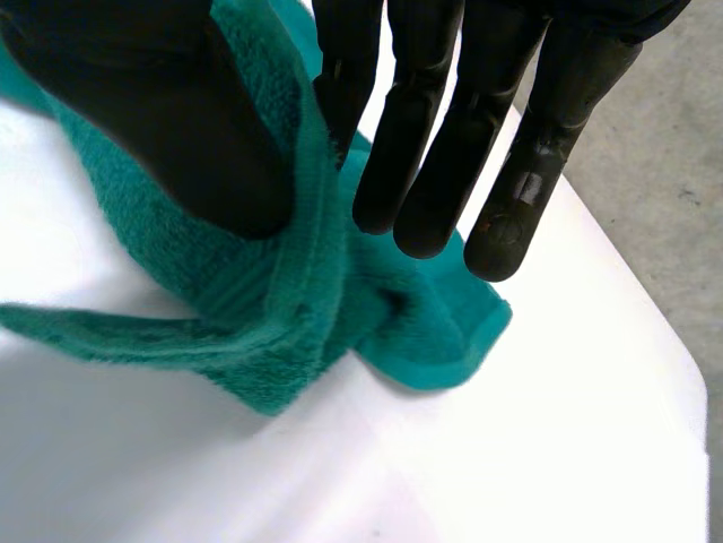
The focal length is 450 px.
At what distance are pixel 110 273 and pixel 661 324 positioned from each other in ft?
2.169

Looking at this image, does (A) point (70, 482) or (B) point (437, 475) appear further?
(B) point (437, 475)

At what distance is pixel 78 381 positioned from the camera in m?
0.165

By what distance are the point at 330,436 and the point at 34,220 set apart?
0.162 meters

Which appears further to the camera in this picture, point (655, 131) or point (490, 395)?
point (655, 131)

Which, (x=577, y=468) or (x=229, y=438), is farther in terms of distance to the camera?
(x=577, y=468)

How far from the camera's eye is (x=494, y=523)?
0.837ft

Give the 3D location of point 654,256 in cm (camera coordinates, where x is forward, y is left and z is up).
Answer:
(60.8, -41.0, 1.6)

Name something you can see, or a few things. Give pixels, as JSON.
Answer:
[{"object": "towel", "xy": [284, 284]}]

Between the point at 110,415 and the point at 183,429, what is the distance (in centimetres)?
2.8

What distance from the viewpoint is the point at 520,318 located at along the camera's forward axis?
37.3 centimetres

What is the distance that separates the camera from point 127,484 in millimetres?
160

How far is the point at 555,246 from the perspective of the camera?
0.492 m

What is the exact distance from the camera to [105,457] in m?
0.159

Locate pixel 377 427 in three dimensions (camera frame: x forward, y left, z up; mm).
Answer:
(238, -11, -85)

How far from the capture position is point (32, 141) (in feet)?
0.647

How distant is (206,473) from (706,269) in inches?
25.97

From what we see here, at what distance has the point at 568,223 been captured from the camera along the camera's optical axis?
0.557 m
